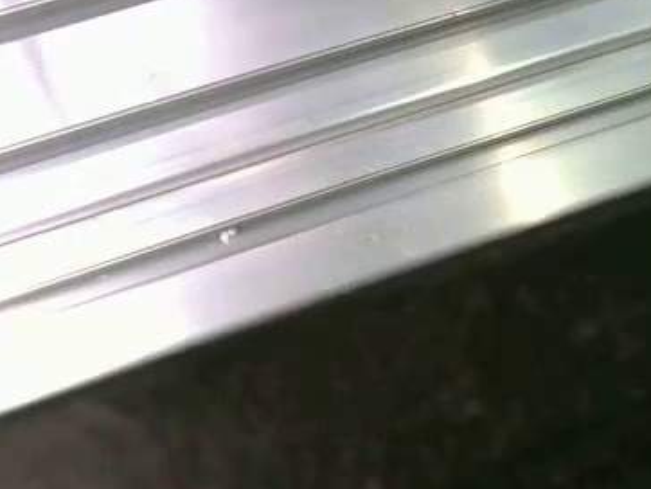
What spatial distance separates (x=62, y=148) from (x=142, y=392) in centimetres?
7.5

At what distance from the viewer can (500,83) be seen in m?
0.211

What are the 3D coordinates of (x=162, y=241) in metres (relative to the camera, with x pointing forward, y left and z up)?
(0.202, 0.044, 0.000)

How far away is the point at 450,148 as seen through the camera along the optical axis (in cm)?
20.5

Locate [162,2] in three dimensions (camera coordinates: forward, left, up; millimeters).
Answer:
(219, 46, 69)

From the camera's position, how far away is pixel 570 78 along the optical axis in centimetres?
21.1

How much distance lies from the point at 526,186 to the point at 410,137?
36mm

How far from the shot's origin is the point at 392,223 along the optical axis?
0.199m

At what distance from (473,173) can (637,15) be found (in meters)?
0.074

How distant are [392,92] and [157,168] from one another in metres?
0.070

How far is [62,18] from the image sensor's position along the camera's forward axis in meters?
0.218

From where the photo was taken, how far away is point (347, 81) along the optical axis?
0.212 meters

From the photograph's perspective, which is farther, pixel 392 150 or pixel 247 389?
pixel 392 150

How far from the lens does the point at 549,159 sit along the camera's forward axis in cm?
20.3

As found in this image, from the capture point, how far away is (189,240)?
202mm

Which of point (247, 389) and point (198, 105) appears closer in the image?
point (247, 389)

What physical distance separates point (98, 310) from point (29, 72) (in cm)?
7.1

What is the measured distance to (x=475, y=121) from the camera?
208mm

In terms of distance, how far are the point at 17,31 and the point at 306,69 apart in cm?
8.2

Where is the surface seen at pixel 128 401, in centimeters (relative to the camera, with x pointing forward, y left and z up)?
(17.8, 4.8, -3.9)
